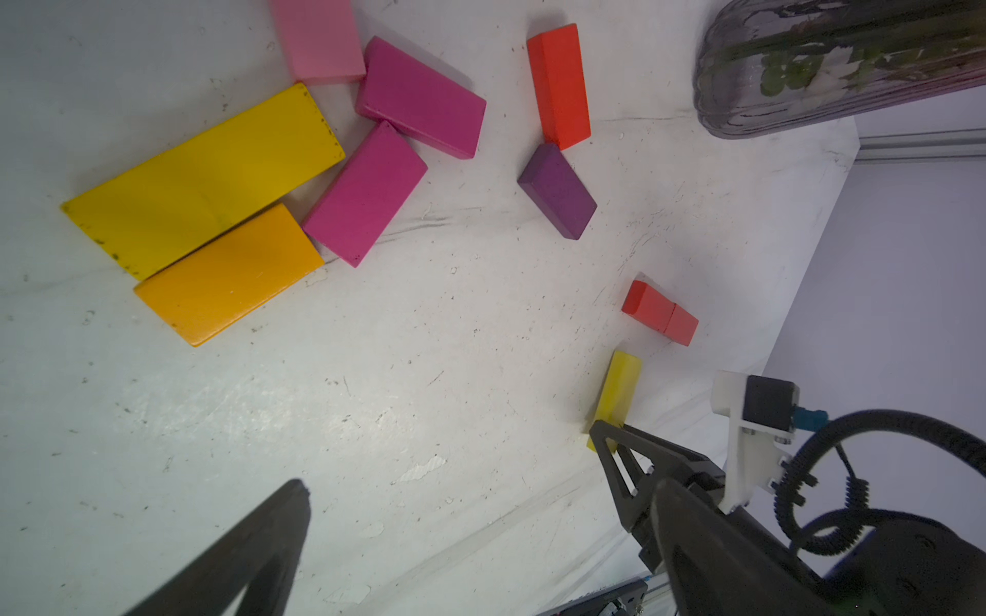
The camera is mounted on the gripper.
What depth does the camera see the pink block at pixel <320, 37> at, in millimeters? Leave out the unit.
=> 136
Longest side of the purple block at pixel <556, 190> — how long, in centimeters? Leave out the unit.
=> 5.9
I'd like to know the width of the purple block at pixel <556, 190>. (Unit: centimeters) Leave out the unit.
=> 3.3
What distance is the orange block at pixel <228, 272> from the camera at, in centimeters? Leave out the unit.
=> 13.9
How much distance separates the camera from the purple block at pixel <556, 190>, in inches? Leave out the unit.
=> 8.7
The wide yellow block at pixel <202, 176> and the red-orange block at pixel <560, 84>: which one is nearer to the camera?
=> wide yellow block
